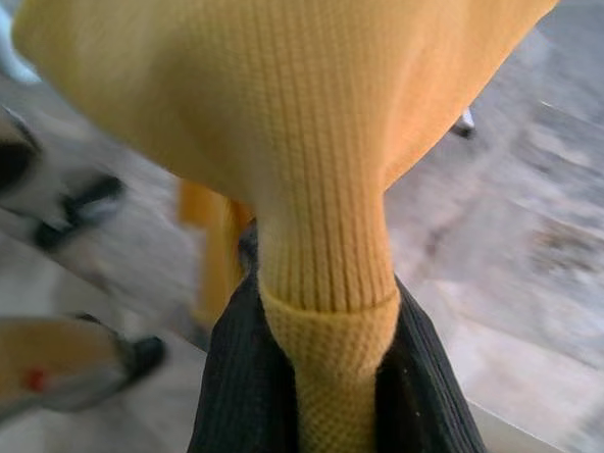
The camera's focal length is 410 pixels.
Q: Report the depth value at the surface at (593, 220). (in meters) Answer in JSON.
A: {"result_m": 0.999}
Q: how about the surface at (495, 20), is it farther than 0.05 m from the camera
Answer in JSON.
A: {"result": true}
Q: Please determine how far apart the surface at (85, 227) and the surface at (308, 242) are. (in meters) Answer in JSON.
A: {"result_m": 0.909}
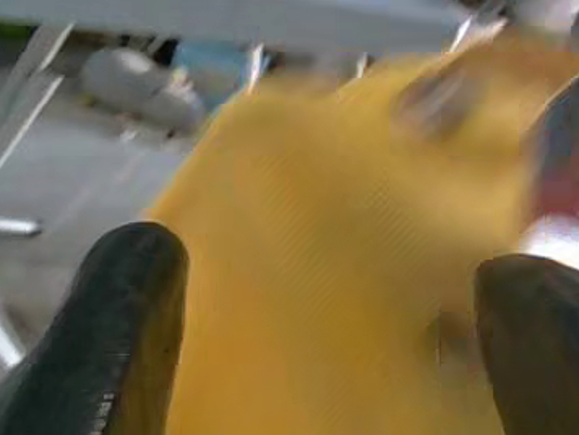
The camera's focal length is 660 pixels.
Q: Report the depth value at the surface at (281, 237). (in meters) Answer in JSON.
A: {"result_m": 0.120}
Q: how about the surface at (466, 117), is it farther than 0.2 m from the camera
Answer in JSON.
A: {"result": false}
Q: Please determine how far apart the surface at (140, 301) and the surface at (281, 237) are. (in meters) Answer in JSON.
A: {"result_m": 0.048}
